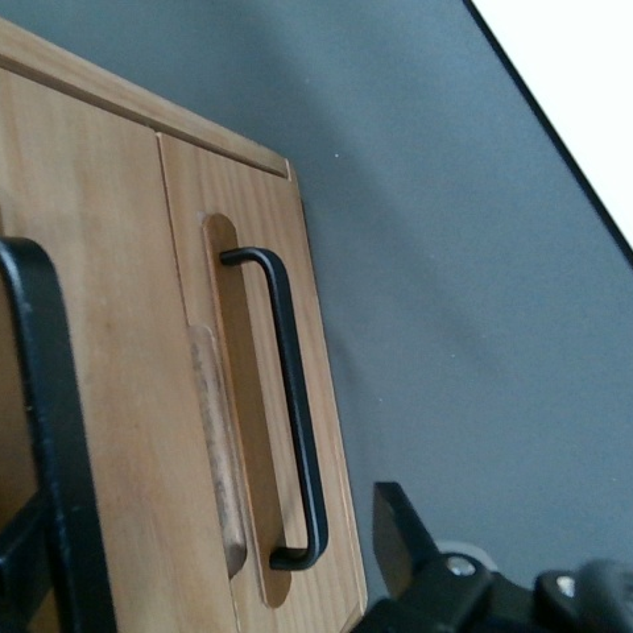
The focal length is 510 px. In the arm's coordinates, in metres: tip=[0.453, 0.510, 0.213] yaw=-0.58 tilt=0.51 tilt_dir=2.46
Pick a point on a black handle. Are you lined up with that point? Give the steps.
Black handle: pixel (289, 559)
Going straight down, the gripper lands at: (400, 367)
Error right in the picture ≈ -0.024 m
Error up in the picture ≈ -0.079 m
Picture right, in the arm's axes = (cos(yaw), sin(yaw)) = (cos(-0.58), sin(-0.58)) = (0.836, -0.548)
Picture up, in the arm's axes = (-sin(yaw), cos(yaw)) = (0.548, 0.836)
Move = error right × picture right + error up × picture up = -0.024 × (0.836, -0.548) + (-0.079) × (0.548, 0.836) = (-0.063, -0.053) m
Target = tip + move = (0.453, 0.510) + (-0.063, -0.053) = (0.390, 0.457) m
Length of the move = √((-0.063)² + (-0.053)²) = 0.082 m
Lined up (within 0.02 m)? 0.082 ≥ 0.02, so no
